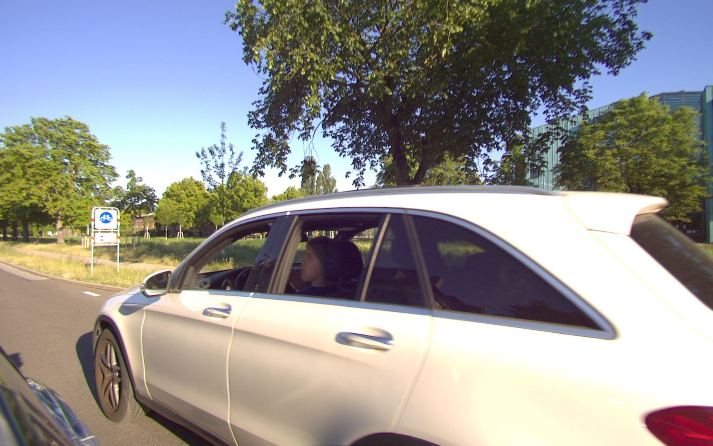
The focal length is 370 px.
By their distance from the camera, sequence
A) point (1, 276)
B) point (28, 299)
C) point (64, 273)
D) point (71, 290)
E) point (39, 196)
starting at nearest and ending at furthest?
point (28, 299)
point (71, 290)
point (64, 273)
point (1, 276)
point (39, 196)

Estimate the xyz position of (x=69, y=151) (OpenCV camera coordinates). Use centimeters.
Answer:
(-2708, -652, 3563)

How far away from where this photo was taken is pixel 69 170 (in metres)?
36.0

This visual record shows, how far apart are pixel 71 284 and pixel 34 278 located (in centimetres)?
291

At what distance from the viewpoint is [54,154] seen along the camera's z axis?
33282 mm

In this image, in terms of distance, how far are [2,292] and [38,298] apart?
204 cm

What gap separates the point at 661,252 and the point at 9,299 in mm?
11230

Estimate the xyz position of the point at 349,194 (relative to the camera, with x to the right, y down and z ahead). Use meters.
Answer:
(-0.01, -0.14, 1.91)

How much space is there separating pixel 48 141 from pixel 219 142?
3176cm

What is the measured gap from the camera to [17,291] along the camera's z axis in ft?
30.7

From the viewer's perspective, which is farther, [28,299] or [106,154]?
[106,154]

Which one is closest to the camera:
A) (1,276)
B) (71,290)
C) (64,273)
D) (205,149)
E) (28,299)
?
(28,299)

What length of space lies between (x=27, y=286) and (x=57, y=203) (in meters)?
29.3

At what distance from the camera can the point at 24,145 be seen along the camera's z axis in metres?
32.8

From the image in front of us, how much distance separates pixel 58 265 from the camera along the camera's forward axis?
15.4 metres

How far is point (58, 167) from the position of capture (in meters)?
33.3

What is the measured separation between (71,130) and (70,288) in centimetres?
3345

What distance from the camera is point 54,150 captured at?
113ft

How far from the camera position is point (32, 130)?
34.2 meters

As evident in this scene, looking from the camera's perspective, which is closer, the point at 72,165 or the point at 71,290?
the point at 71,290

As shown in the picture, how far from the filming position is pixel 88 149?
35.5 m

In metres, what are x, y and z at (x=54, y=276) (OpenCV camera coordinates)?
(-9.54, 1.71, 11.91)
